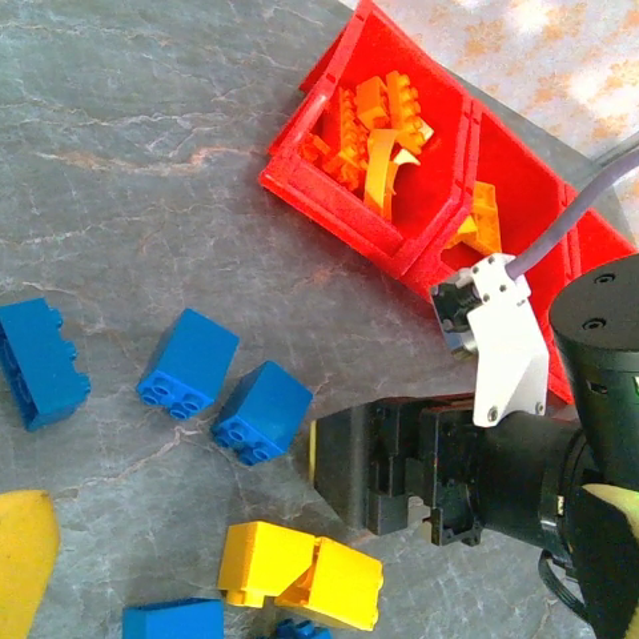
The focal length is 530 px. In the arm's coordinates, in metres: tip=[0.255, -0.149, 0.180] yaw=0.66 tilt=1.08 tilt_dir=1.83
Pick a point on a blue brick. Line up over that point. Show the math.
Blue brick: pixel (32, 352)
Going straight down, the gripper lands at: (74, 565)
Offset right in the image ~ -0.039 m
Offset up in the image ~ 0.076 m
Image right, in the arm's axes = (cos(yaw), sin(yaw)) = (cos(0.66), sin(0.66)) = (0.790, 0.613)
Image up, in the arm's axes = (-sin(yaw), cos(yaw)) = (-0.613, 0.790)
Move = offset right * image right + offset up * image up = -0.039 * (0.790, 0.613) + 0.076 * (-0.613, 0.790) = (-0.077, 0.036) m
New position = tip + move = (0.255, -0.149) + (-0.077, 0.036) = (0.178, -0.113) m
Length of the move = sqrt((-0.077)**2 + 0.036**2) = 0.085 m
Already lined up (within 0.02 m)? 0.085 >= 0.02, so no
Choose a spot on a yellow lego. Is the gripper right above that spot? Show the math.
Yellow lego: pixel (316, 575)
Going straight down, the gripper lands at: (74, 565)
Offset right in the image ~ 0.100 m
Offset up in the image ~ -0.003 m
Image right, in the arm's axes = (cos(yaw), sin(yaw)) = (cos(0.66), sin(0.66)) = (0.790, 0.613)
Image up, in the arm's axes = (-sin(yaw), cos(yaw)) = (-0.613, 0.790)
Move = offset right * image right + offset up * image up = 0.100 * (0.790, 0.613) + (-0.003) * (-0.613, 0.790) = (0.081, 0.059) m
New position = tip + move = (0.255, -0.149) + (0.081, 0.059) = (0.336, -0.090) m
Length of the move = sqrt(0.081**2 + 0.059**2) = 0.100 m
Lined up (within 0.02 m)? 0.100 >= 0.02, so no
